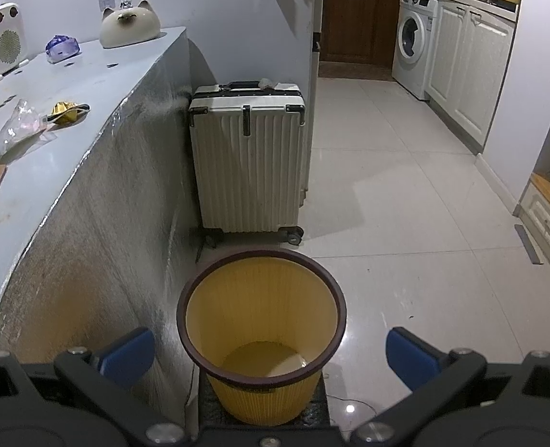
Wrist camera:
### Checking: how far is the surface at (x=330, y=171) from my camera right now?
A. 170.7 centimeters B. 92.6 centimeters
A.

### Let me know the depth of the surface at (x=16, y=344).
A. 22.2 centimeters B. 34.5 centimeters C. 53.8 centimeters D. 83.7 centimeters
A.

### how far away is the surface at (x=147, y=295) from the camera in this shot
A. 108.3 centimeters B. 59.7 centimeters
B.

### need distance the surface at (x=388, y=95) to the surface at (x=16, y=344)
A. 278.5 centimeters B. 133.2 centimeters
A.

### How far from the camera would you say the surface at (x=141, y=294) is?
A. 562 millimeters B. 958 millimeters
A.

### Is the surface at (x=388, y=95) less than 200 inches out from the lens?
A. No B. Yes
B.

